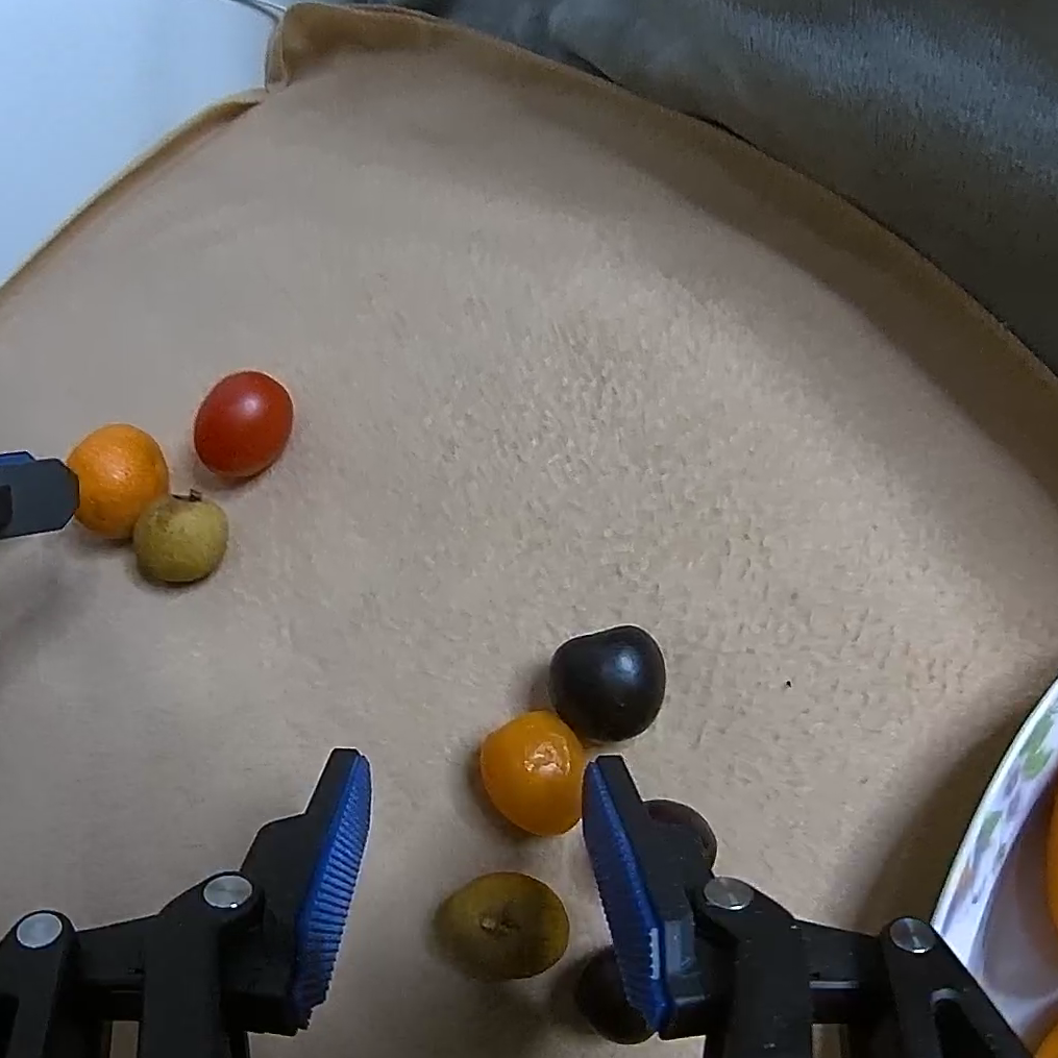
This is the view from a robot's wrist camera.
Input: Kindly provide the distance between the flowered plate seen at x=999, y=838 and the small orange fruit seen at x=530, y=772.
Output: approx 116 mm
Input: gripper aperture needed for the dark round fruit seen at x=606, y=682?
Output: Probably around 27 mm.
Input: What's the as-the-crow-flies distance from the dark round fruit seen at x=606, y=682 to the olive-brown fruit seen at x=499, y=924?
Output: Close to 58 mm.
